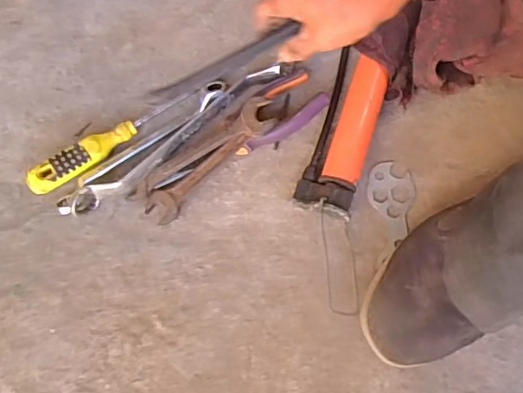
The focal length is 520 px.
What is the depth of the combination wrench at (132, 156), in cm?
49.9
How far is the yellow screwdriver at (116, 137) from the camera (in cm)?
49.6
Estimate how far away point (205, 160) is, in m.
0.48
